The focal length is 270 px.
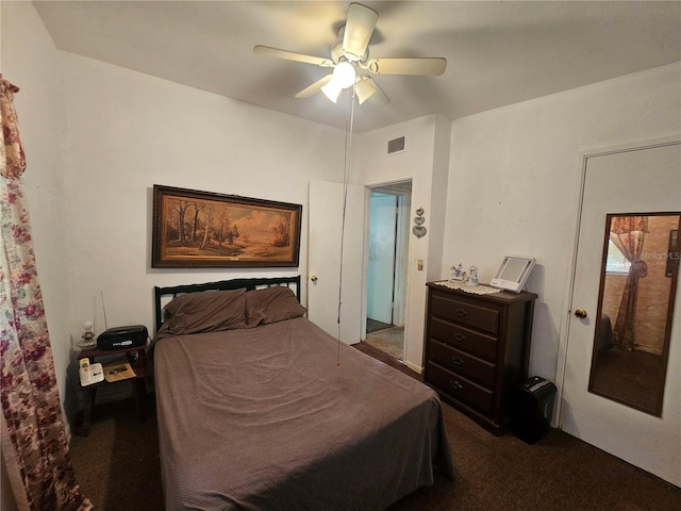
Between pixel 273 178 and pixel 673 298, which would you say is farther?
pixel 273 178

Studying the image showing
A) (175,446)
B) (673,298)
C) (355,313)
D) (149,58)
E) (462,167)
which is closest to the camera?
(175,446)

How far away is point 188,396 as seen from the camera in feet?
4.86

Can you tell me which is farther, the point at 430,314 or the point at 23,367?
the point at 430,314

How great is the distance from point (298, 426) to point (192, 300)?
5.43 feet

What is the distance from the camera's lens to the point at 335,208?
332 centimetres

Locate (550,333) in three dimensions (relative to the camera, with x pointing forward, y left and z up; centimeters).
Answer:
(227, -174, -65)

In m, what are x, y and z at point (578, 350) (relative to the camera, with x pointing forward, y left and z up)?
(2.13, -1.85, -0.74)

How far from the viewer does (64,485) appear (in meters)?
1.40

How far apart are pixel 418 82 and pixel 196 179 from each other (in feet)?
6.94

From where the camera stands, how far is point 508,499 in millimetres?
1582

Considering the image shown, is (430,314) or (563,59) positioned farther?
(430,314)

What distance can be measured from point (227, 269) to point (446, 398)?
2.42m

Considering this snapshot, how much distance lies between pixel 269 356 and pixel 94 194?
6.19 feet

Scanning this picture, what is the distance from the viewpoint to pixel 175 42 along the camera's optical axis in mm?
1864

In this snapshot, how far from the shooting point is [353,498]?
123cm

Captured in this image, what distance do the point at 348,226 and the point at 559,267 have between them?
2115 millimetres

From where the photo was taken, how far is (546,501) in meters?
1.58

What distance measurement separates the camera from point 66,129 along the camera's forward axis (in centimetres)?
205

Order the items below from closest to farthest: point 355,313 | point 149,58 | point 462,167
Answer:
point 149,58 → point 462,167 → point 355,313

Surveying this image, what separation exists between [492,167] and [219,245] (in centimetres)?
272

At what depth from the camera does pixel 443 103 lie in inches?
101

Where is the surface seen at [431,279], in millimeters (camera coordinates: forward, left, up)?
(2957, -982, -258)
